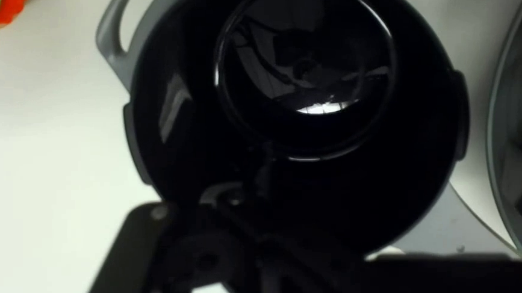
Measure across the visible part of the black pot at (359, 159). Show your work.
True span ≈ 12.8 cm
Edges: (97, 41), (467, 136)
Span in pixels = √((467 − 97)² + (136 − 41)²) = 382 px
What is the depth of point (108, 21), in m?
0.149
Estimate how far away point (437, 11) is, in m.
0.210
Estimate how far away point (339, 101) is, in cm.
22.0
